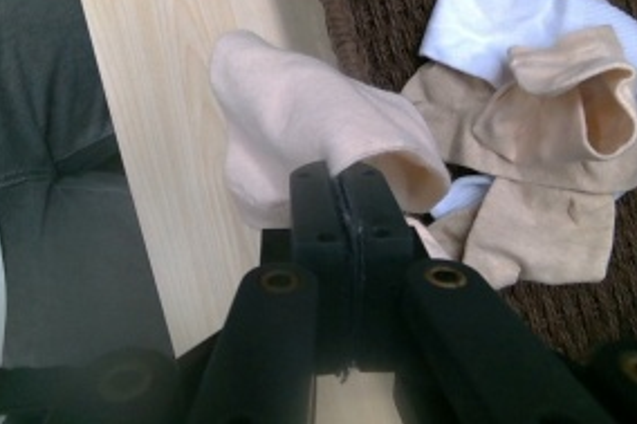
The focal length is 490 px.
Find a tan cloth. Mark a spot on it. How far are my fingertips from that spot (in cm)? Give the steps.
Where the fingertips would meet: at (326, 209), depth ≈ 11.2 cm
Tan cloth: at (555, 133), depth ≈ 27.5 cm
Ahead = object depth - fingertip depth = 27.5 - 11.2 = 16.3 cm
Right of the fingertips ≈ 14.3 cm
Down from the fingertips ≈ -3.1 cm
Distance = √(ahead² + right² + down²) = √(16.3² + 14.3² + (-3.1)²) = 21.9 cm
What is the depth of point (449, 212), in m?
0.321
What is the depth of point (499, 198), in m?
0.309
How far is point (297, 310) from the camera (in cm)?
6.6
